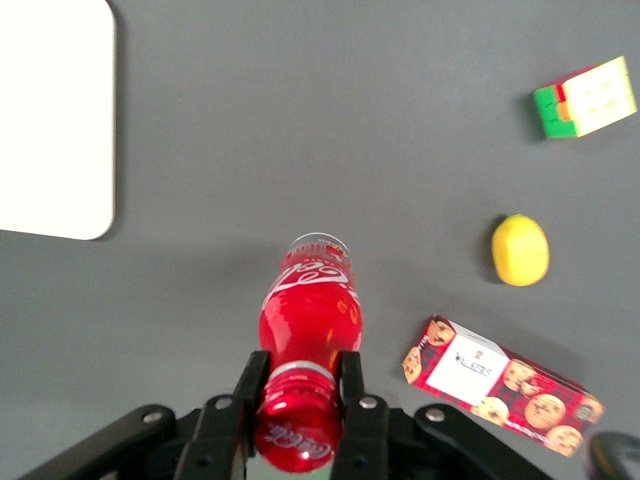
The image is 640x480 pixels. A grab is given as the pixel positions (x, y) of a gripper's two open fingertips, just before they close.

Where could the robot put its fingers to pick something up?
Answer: [[478, 257], [549, 242]]

